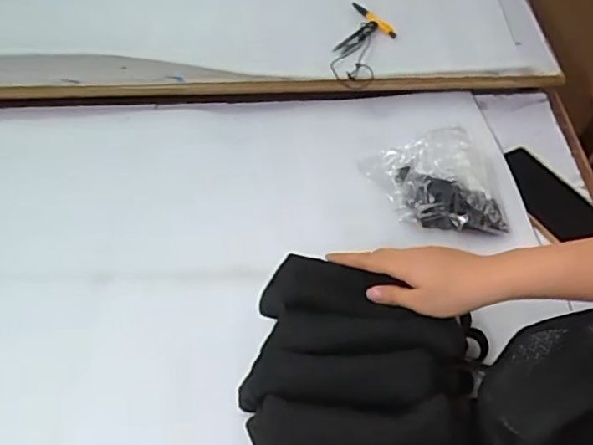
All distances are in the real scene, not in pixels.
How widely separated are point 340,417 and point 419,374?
0.074 m

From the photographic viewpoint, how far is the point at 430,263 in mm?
518

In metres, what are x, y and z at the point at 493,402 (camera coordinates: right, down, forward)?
(0.172, 0.157, 0.498)

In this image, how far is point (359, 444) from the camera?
45.1 cm

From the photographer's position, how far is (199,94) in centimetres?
85.4

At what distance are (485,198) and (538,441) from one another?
0.301 metres

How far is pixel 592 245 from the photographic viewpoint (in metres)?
0.451

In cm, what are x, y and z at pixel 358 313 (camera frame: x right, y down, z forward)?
(5.7, 8.4, 52.6)

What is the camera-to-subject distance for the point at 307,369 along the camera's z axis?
1.585ft

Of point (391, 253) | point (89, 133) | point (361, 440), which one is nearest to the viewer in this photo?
point (361, 440)

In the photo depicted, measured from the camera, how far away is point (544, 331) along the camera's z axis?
0.538 m

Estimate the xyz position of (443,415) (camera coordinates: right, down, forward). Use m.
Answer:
(0.118, 0.154, 0.457)

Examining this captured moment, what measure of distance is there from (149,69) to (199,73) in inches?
2.97

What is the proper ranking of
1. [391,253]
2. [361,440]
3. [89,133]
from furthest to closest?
[89,133]
[391,253]
[361,440]

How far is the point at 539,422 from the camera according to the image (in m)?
0.457

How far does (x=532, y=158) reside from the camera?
2.509 ft

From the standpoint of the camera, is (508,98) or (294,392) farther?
(508,98)

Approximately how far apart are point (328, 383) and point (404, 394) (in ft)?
0.207

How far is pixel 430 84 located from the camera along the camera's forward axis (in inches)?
32.82

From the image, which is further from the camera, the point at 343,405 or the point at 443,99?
the point at 443,99

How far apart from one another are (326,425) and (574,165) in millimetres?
510

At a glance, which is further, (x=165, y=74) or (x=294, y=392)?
(x=165, y=74)

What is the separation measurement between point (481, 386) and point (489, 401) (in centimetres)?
2.0
